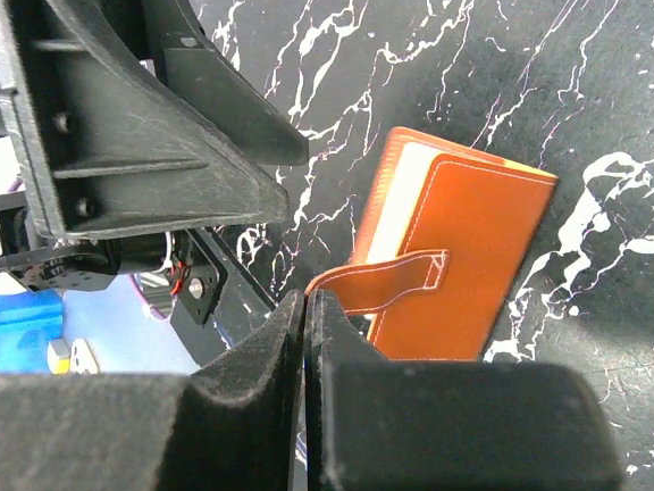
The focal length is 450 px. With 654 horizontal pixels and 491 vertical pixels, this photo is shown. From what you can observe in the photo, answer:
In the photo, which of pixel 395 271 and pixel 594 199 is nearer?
pixel 395 271

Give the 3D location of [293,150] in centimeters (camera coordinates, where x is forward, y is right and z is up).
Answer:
(20.2, -1.5, 4.3)

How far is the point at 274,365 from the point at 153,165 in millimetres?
100

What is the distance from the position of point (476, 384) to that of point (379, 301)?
0.473ft

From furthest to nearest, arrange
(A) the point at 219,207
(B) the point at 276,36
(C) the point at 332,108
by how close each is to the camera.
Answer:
(B) the point at 276,36 > (C) the point at 332,108 > (A) the point at 219,207

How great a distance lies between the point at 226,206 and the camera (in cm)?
16.4

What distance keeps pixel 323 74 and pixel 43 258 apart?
0.252m

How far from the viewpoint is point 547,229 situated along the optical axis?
0.216 m

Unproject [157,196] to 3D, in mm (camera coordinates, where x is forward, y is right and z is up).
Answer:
(162, -61, 18)

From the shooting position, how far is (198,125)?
151mm

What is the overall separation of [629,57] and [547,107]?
0.037 metres

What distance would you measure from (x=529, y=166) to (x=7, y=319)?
0.776 m

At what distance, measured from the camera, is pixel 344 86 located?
0.298 m

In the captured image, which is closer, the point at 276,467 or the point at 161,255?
the point at 276,467

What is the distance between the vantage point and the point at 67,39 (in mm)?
136

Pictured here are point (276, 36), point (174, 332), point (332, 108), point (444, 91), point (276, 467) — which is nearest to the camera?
point (276, 467)

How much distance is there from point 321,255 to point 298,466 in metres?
0.167

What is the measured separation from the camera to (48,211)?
149 mm

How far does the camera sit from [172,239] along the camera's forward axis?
0.442 meters

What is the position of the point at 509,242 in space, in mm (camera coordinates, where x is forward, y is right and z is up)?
(210, 86, 1)

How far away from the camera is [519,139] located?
0.729ft

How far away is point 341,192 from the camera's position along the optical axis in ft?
1.003

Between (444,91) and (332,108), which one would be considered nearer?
(444,91)
